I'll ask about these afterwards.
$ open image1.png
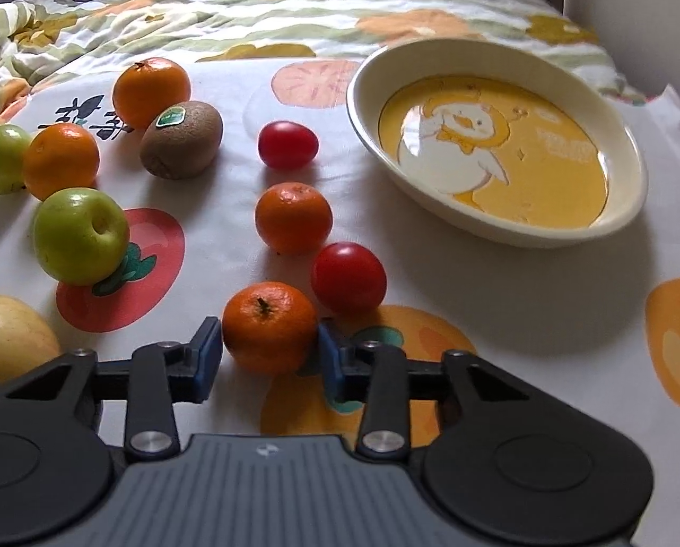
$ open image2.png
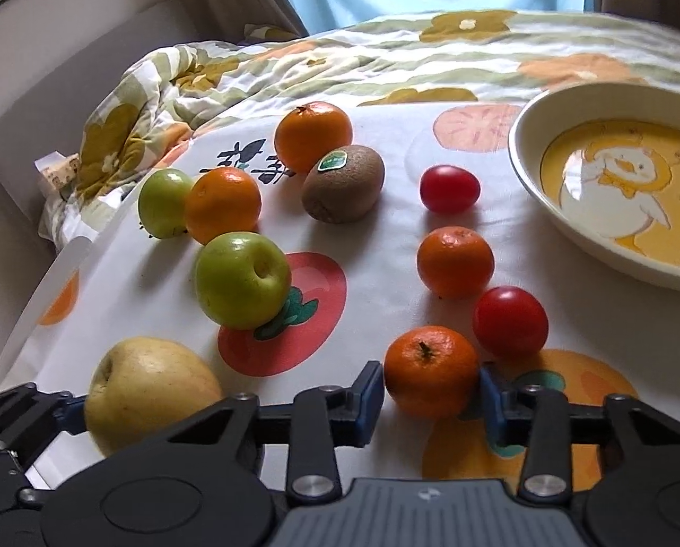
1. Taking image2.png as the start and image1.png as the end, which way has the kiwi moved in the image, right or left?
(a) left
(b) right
a
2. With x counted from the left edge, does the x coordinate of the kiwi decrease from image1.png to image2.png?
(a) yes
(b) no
b
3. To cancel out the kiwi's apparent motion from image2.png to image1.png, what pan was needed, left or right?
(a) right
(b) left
b
